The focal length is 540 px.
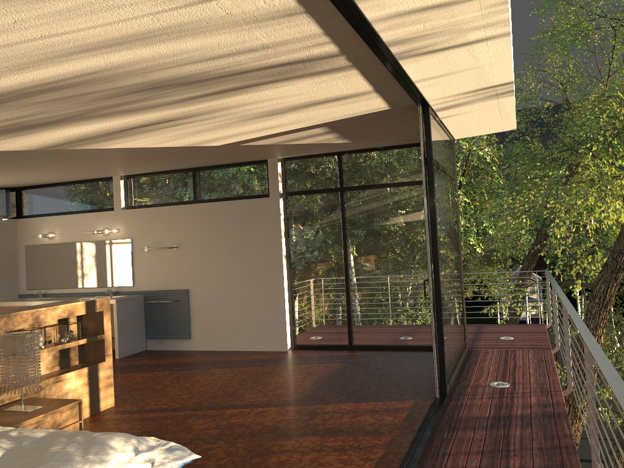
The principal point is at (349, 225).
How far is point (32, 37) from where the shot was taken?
2.30 m

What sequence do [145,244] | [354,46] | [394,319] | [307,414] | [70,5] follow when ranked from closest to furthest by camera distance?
[70,5] < [354,46] < [307,414] < [394,319] < [145,244]

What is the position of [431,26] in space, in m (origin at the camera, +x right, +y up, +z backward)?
(0.47, 1.14, -3.07)

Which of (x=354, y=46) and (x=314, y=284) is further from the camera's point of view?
(x=314, y=284)

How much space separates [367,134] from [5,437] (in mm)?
3879

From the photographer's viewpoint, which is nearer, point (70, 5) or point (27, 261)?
point (70, 5)

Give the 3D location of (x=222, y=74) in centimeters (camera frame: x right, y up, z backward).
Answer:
(-73, 87, -310)

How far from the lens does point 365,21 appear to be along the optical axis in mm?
2757

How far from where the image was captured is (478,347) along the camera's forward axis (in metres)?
6.39

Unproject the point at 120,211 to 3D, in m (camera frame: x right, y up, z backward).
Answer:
(-3.25, 0.20, -7.66)

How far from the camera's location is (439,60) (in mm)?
3644

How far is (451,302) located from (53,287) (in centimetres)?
606

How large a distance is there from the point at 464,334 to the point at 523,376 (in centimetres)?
116

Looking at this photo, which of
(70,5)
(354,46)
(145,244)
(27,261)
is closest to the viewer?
(70,5)

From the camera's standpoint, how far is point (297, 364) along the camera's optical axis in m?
6.07

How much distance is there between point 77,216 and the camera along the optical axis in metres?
7.89

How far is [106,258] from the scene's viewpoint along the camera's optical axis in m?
7.71

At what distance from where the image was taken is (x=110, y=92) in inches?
120

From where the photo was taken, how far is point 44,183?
807 centimetres

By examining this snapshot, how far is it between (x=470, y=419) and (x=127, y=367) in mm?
4326

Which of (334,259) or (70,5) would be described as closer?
(70,5)

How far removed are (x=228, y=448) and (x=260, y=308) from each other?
11.1 ft

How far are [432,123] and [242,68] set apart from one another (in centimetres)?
216
